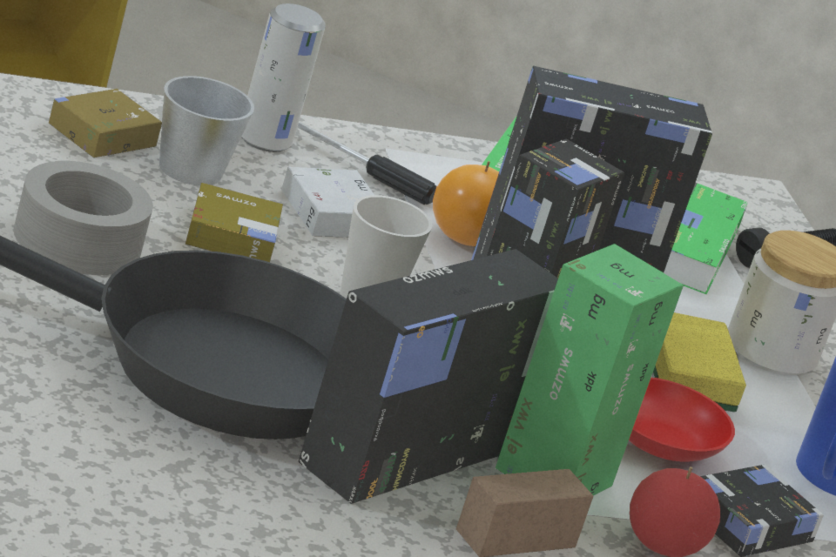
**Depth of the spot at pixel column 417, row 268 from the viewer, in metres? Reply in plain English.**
The depth of the spot at pixel column 417, row 268 is 2.71 meters.

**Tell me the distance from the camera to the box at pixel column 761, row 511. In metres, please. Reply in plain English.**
Seen from the camera, the box at pixel column 761, row 511 lies at a depth of 2.44 meters.

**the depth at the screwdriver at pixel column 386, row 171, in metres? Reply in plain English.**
Along the camera's viewing axis, the screwdriver at pixel column 386, row 171 is 2.83 meters out.

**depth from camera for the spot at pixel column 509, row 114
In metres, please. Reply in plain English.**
Seen from the camera, the spot at pixel column 509, row 114 lies at a depth of 5.28 meters.

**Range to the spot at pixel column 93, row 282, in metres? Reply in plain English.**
The distance between the lens and the spot at pixel column 93, row 282 is 2.44 meters.

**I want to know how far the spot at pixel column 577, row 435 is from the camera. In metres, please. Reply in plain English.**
The camera sees the spot at pixel column 577, row 435 at a depth of 2.38 meters.

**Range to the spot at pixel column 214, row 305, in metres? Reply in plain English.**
The camera is separated from the spot at pixel column 214, row 305 by 2.54 meters.

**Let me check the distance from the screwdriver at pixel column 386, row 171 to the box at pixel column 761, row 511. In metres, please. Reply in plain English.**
The direct distance between the screwdriver at pixel column 386, row 171 and the box at pixel column 761, row 511 works out to 0.58 meters.

